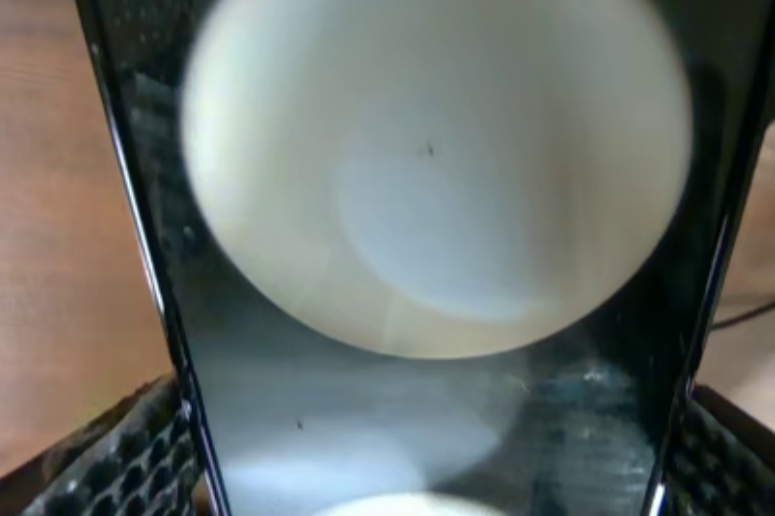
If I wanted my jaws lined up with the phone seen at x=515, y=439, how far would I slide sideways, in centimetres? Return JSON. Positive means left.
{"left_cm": -1.1}

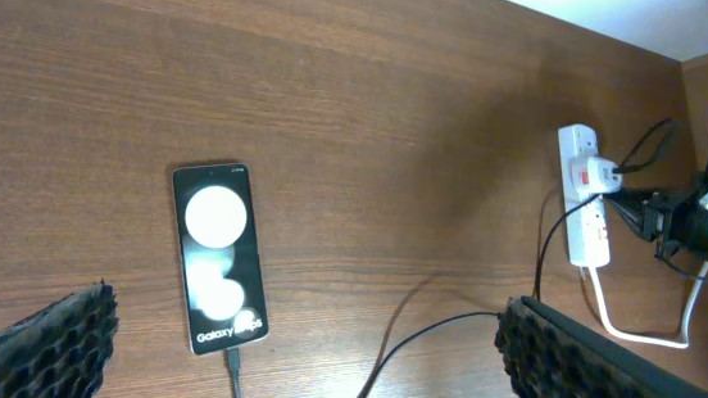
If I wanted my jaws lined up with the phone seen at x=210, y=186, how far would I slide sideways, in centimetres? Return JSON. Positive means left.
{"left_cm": 9.8}

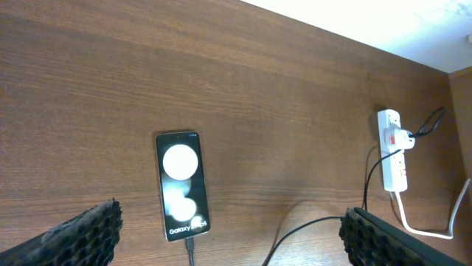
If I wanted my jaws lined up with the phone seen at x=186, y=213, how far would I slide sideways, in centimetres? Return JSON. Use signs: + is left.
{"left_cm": 7.9}

